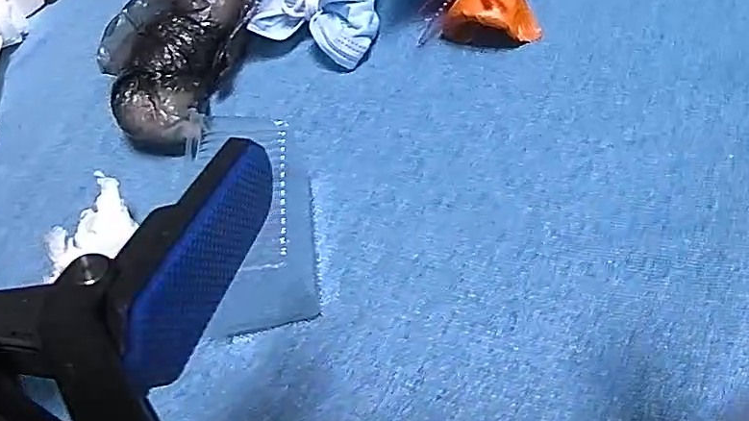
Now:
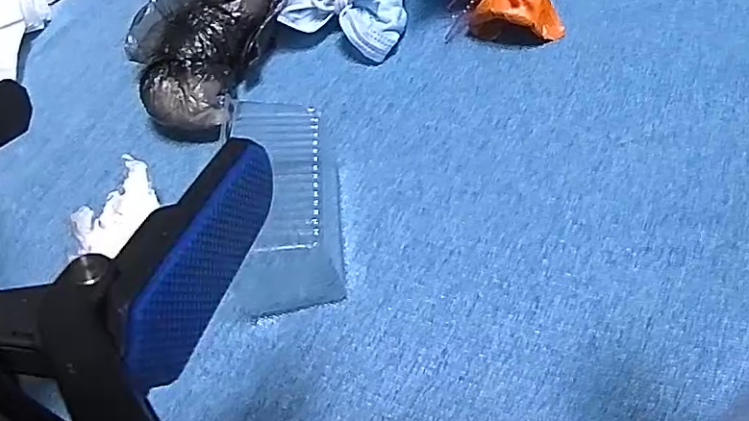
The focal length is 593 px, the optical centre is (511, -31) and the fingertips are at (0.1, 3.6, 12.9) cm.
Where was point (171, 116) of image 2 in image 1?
[143, 130]
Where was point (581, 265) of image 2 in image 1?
[560, 278]
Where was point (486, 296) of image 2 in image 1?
[463, 311]
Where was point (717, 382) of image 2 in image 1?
[703, 398]
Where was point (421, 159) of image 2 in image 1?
[394, 169]
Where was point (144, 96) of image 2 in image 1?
[116, 111]
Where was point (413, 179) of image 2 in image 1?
[386, 190]
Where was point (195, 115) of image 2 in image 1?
[166, 129]
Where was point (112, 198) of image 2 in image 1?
[86, 216]
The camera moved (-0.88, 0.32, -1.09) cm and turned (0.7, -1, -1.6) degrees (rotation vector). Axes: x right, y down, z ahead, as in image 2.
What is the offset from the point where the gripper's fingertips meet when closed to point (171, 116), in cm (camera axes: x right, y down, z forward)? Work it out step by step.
Same point in image 1: (143, 130)
Lens distortion: too large to triangulate
Depth: about 26.2 cm
Right of the camera: about -17.4 cm
Down from the camera: about 7.6 cm
From the fingertips = (right, down, depth) - fingertips = (-17.4, 7.6, 26.2) - (0.1, 3.6, 12.9) = (-17.5, 4.0, 13.3) cm
If I closed now, would that point be between the fingertips? no
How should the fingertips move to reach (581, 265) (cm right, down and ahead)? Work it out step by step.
Same point in image 1: (560, 278)
Lens distortion: too large to triangulate
Depth: about 20.5 cm
Right of the camera: about 2.7 cm
Down from the camera: about 11.3 cm
From the fingertips = (right, down, depth) - fingertips = (2.7, 11.3, 20.5) - (0.1, 3.6, 12.9) = (2.6, 7.7, 7.6) cm
If I closed now, would that point be between the fingertips? no
